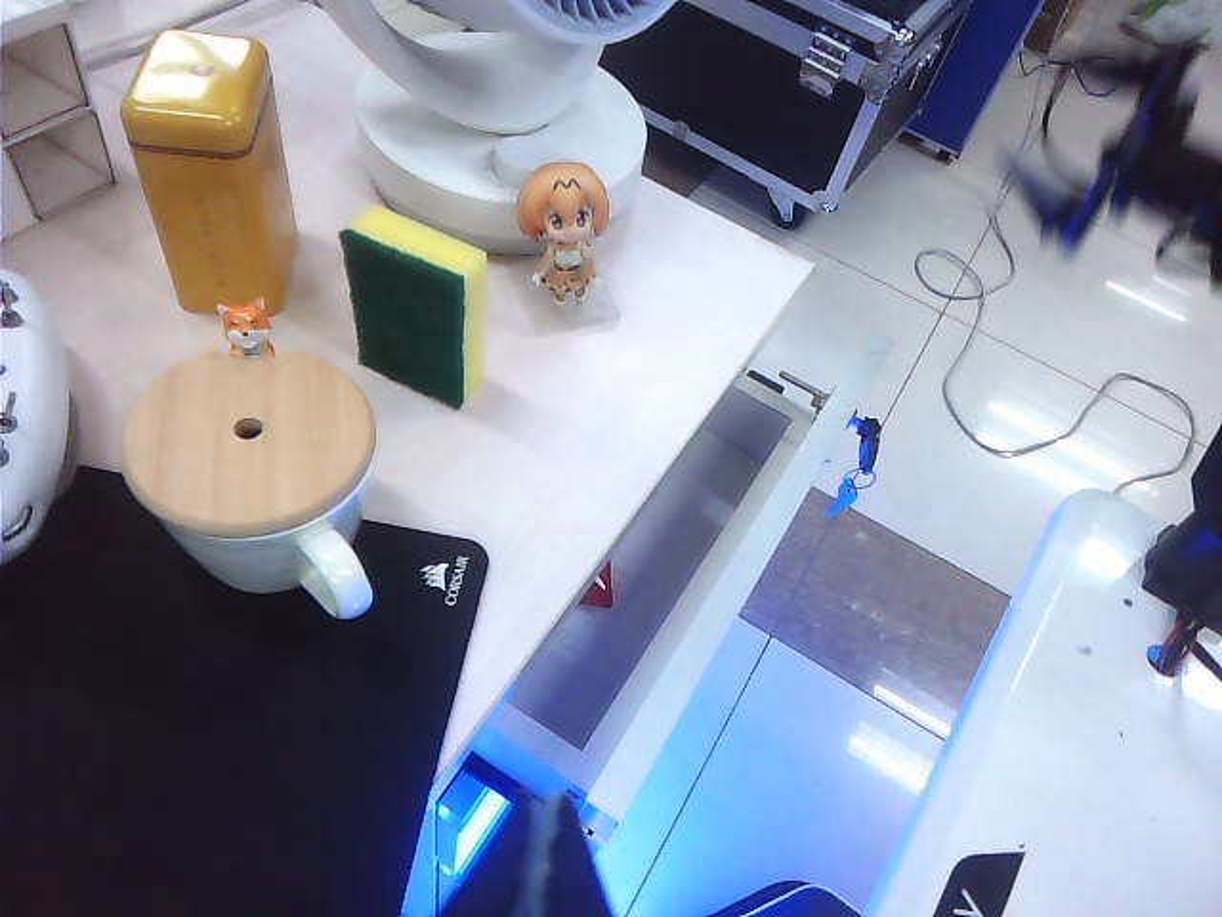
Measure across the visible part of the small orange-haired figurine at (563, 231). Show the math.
Physical size ~ 9.0 cm
Edge pixels: (563, 163), (563, 302)
Apparent size = 302 - 163 = 139 px
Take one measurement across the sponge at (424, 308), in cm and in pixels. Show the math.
Physical size ~ 7.8 cm
Edge pixels: (347, 275), (482, 334)
Apparent size = sqrt((482 - 347)**2 + (334 - 275)**2) = 147 px
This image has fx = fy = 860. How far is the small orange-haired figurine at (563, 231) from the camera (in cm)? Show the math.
Depth = focal length * physical size / apparent size = 860 * 9.0 / 139 = 55.7 cm
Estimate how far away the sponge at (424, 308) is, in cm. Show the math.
Depth = focal length * physical size / apparent size = 860 * 7.8 / 147 = 45.6 cm
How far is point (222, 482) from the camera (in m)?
0.371
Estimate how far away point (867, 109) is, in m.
1.574
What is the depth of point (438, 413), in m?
0.520
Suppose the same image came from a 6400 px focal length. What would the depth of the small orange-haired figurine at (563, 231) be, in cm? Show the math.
Depth = focal length * physical size / apparent size = 6400 * 9.0 / 139 = 414.4 cm
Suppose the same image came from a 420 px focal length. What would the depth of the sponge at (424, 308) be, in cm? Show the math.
Depth = focal length * physical size / apparent size = 420 * 7.8 / 147 = 22.3 cm
